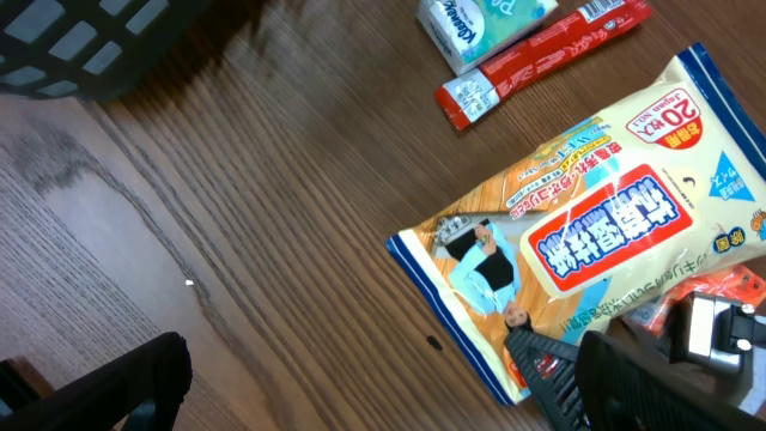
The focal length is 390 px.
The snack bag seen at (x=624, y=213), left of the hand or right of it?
right
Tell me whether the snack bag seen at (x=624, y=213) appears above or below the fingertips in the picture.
above
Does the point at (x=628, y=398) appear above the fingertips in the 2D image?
no
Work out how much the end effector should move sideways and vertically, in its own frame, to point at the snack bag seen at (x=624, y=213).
right 0.141 m; down 0.026 m
